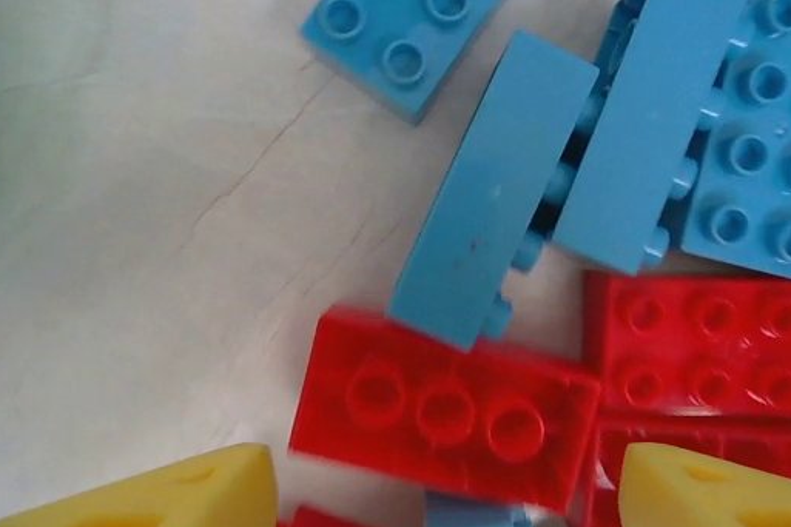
Find any legos and give the pixel. (444, 407)
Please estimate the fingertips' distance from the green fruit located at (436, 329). not found
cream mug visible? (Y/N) N
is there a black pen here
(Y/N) N
